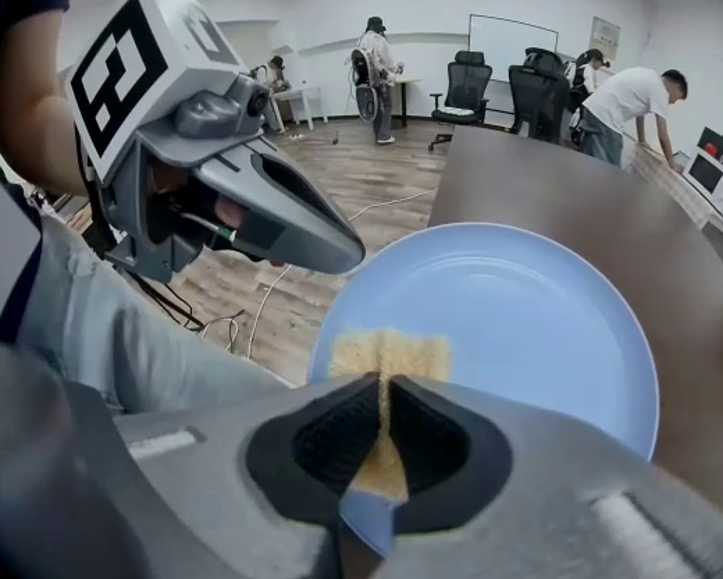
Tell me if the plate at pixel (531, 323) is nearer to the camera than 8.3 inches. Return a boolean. true
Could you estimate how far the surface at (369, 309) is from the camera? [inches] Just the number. 6.4
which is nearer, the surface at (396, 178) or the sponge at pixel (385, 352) sponge at pixel (385, 352)
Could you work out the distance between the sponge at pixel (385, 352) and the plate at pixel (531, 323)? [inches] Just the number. 5.0
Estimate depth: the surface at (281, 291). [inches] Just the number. 47.8
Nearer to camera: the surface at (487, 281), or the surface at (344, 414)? surface at (344, 414)
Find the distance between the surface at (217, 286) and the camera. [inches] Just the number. 51.8
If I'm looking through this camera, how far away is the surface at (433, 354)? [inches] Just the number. 4.5
